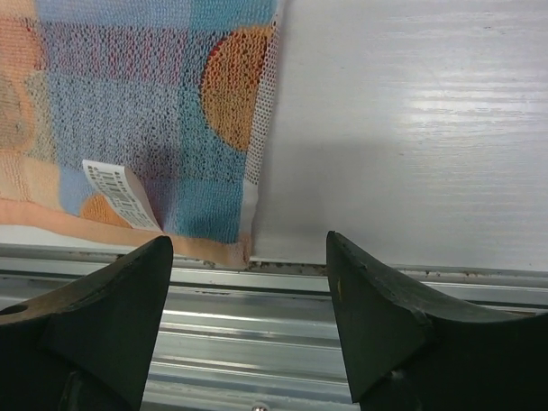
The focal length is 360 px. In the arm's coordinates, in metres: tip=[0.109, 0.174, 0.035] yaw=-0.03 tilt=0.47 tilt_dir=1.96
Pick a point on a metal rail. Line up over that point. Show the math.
Metal rail: pixel (260, 330)
Spot straight below the gripper: (255, 230)
Offset right in the picture ≈ 0.001 m
Offset up in the picture ≈ -0.060 m
Picture right, in the arm's axes = (cos(yaw), sin(yaw)) = (cos(-0.03), sin(-0.03)) = (1.000, -0.030)
Picture up, in the arm's axes = (-sin(yaw), cos(yaw)) = (0.030, 1.000)
Move = offset right × picture right + offset up × picture up = 0.001 × (1.000, -0.030) + (-0.060) × (0.030, 1.000) = (-0.001, -0.060) m
New position = tip + move = (0.109, 0.174) + (-0.001, -0.060) = (0.108, 0.114) m
Length of the move = √((-0.001)² + (-0.060)²) = 0.060 m
Lined up before moving (within 0.02 m)? 0.060 ≥ 0.02, so no
